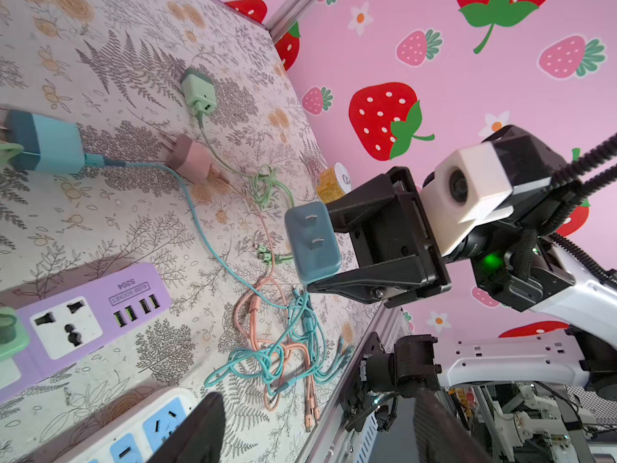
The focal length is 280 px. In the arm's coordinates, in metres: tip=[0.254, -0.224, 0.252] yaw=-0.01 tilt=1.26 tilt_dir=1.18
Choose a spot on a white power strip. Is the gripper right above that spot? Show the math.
White power strip: at (109, 457)
Going straight down, the gripper lands at: (93, 439)
Error right in the picture: about 0.013 m
Error up in the picture: about -0.011 m
Picture right, in the arm's axes = (cos(yaw), sin(yaw)) = (cos(-0.01), sin(-0.01)) = (1.000, -0.010)
Picture up, in the arm's axes = (-sin(yaw), cos(yaw)) = (0.010, 1.000)
Move = error right * picture right + error up * picture up = 0.013 * (1.000, -0.010) + (-0.011) * (0.010, 1.000) = (0.013, -0.011) m
Goal = tip + move = (0.254, -0.224) + (0.013, -0.011) = (0.267, -0.235) m
Length of the move = sqrt(0.013^2 + (-0.011)^2) = 0.017 m
Lined up (within 0.02 m)? 0.017 < 0.02, so yes
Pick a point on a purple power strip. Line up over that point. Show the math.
Purple power strip: at (123, 290)
Going straight down, the gripper lands at: (93, 439)
Error right in the picture: about -0.021 m (as if seen from straight overhead; perspective puts the point's pixel right of the landing spot)
Error up in the picture: about 0.103 m
Picture right, in the arm's axes = (cos(yaw), sin(yaw)) = (cos(-0.01), sin(-0.01)) = (1.000, -0.010)
Picture up, in the arm's axes = (-sin(yaw), cos(yaw)) = (0.010, 1.000)
Move = error right * picture right + error up * picture up = -0.021 * (1.000, -0.010) + 0.103 * (0.010, 1.000) = (-0.020, 0.103) m
Goal = tip + move = (0.254, -0.224) + (-0.020, 0.103) = (0.234, -0.121) m
Length of the move = sqrt((-0.020)^2 + 0.103^2) = 0.105 m
Lined up before moving (within 0.02 m)? 0.105 >= 0.02, so no
